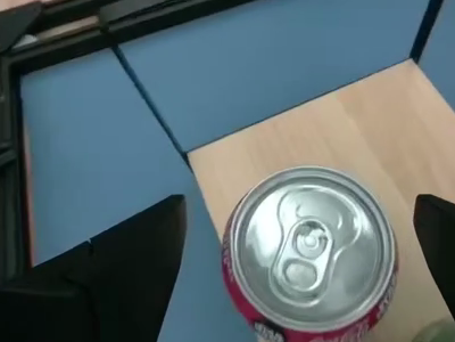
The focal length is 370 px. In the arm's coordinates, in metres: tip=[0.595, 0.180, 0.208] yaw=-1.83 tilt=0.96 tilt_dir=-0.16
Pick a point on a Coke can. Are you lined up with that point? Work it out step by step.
Coke can: at (309, 254)
Spot straight below the gripper: (305, 234)
Offset right in the picture ≈ 0.001 m
Offset up in the picture ≈ -0.007 m
Picture right, in the arm's axes = (cos(yaw), sin(yaw)) = (cos(-1.83), sin(-1.83)) = (-0.256, -0.967)
Picture up, in the arm's axes = (-sin(yaw), cos(yaw)) = (0.967, -0.256)
Move = offset right × picture right + offset up × picture up = 0.001 × (-0.256, -0.967) + (-0.007) × (0.967, -0.256) = (-0.007, 0.001) m
New position = tip + move = (0.595, 0.180) + (-0.007, 0.001) = (0.588, 0.181) m
Distance to move = √((-0.007)² + 0.001²) = 0.007 m
Lined up (within 0.02 m)? 0.007 < 0.02, so yes
